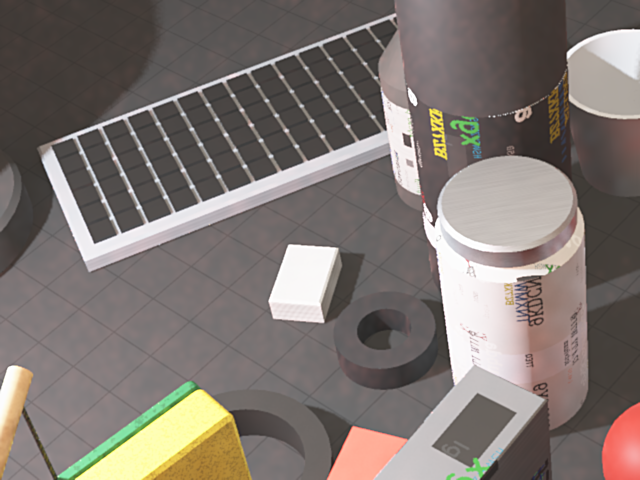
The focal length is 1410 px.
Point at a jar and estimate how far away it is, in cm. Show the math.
Pixel: (516, 278)
Endpoints: (443, 295), (585, 291)
Apparent size = √((585 − 443)² + (295 − 291)²) = 142 px
Actual size ≈ 7.3 cm
Depth = focal length × actual size / apparent size = 1410 × 7.3 / 142 = 72.5 cm
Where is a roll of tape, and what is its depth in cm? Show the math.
Pixel: (390, 361)
Endpoints: (336, 350), (435, 330)
Apparent size = √((435 − 336)² + (350 − 330)²) = 101 px
Actual size ≈ 5.8 cm
Depth = focal length × actual size / apparent size = 1410 × 5.8 / 101 = 81.0 cm
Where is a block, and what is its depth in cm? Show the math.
Pixel: (305, 283)
Endpoints: (279, 275), (333, 292)
Apparent size = √((333 − 279)² + (292 − 275)²) = 57 px
Actual size ≈ 3.5 cm
Depth = focal length × actual size / apparent size = 1410 × 3.5 / 57 = 86.6 cm
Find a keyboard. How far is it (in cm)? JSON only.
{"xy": [223, 146], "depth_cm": 96.6}
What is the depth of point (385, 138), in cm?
95.1
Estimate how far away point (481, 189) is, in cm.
70.6
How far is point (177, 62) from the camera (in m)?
1.07
